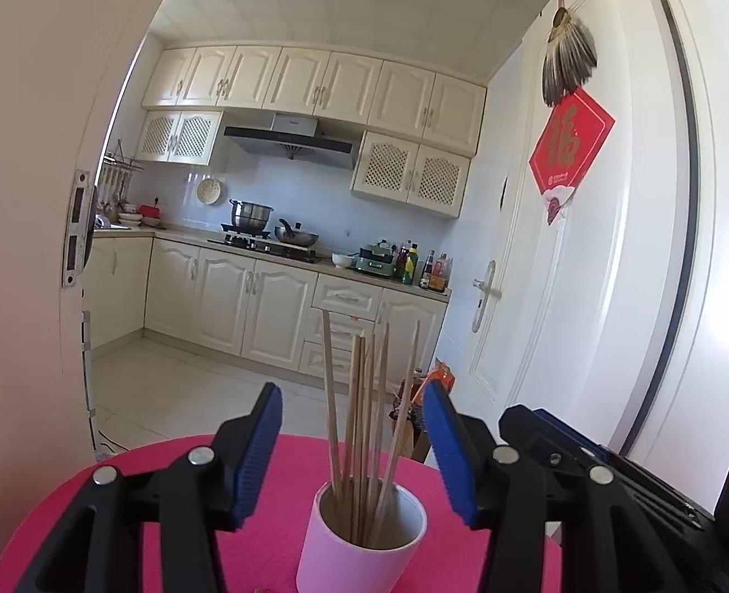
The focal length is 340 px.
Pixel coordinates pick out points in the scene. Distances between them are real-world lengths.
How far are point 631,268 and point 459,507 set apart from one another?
0.545m

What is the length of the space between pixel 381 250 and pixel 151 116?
218.0 centimetres

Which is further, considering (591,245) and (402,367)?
(402,367)

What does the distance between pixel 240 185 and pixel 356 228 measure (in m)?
0.974

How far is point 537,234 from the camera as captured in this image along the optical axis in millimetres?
810

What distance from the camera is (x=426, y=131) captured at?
2.057m

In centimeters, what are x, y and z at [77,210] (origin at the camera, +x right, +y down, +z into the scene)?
(-34.2, -10.6, 28.9)

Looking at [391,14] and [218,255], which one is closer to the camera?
[391,14]

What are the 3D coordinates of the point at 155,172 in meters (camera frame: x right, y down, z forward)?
(-1.776, -1.075, 2.382)

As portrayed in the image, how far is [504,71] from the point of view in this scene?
1.628 m

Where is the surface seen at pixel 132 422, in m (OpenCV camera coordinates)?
(-1.070, 0.583, 1.228)

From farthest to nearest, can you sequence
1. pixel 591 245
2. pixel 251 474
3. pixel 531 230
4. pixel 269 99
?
pixel 269 99, pixel 531 230, pixel 591 245, pixel 251 474

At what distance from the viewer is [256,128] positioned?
6.727 ft

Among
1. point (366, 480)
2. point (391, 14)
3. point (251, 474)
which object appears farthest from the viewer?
point (391, 14)

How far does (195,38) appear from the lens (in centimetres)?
183.7

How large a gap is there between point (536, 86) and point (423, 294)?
1.407 metres

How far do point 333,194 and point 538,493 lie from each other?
8.232ft

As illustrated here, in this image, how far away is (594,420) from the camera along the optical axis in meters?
0.430

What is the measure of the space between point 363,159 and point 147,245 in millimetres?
1598

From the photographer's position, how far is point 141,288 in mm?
1998

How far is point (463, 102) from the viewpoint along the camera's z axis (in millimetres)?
2011

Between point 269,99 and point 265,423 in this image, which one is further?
point 269,99

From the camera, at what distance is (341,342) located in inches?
83.98
